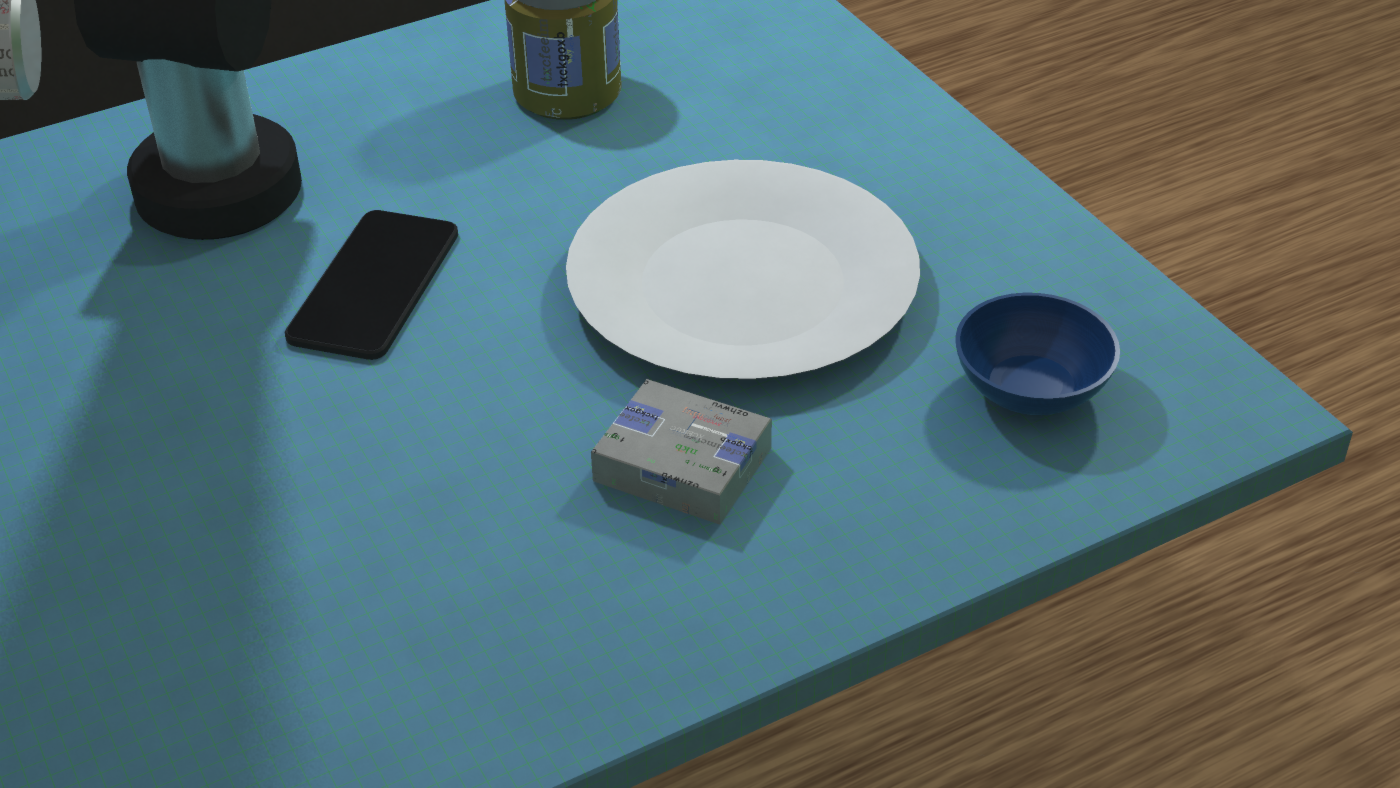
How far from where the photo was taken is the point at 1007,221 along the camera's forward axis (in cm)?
138.3

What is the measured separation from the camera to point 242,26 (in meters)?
1.305

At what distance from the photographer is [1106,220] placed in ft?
8.357

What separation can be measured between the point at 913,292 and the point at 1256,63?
174.1 cm

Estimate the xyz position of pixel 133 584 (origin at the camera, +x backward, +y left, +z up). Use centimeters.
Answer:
(-112.8, 33.8, -11.4)

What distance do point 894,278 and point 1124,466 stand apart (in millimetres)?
218

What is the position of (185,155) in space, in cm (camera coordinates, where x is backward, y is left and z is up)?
(-135.8, 37.0, 17.1)

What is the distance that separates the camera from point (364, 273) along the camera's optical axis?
4.380ft

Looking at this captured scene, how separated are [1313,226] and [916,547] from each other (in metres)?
1.584

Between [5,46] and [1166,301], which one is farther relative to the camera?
[1166,301]

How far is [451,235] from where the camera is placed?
1.367 meters

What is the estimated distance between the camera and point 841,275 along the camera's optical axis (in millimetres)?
1333

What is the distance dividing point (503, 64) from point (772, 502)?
1.801ft

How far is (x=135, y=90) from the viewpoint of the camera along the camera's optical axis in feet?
5.647

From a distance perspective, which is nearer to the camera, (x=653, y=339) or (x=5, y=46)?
(x=5, y=46)

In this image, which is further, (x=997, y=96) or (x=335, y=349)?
(x=997, y=96)

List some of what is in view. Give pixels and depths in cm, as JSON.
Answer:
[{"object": "phone", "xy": [372, 285], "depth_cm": 132.5}, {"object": "bowl", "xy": [1036, 352], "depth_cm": 126.6}]

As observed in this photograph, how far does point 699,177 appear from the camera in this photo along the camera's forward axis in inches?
55.14
